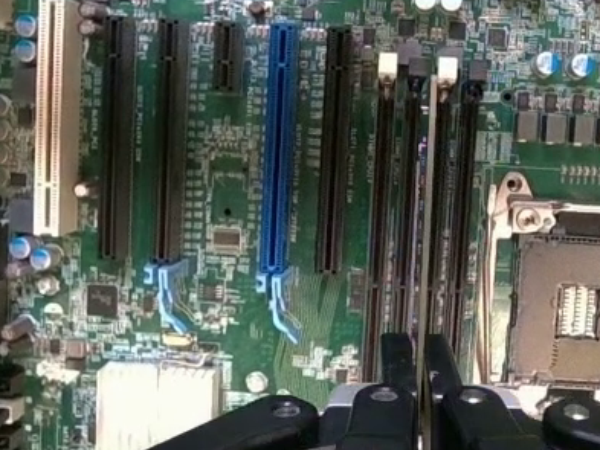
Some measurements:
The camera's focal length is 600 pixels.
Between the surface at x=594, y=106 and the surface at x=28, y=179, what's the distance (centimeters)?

21.6 centimeters

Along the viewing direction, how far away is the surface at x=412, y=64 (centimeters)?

19.8 centimeters

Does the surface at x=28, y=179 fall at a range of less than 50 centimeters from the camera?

Yes

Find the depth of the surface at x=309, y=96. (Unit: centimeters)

22.4 centimeters

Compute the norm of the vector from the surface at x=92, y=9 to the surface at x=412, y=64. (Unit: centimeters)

11.6 centimeters

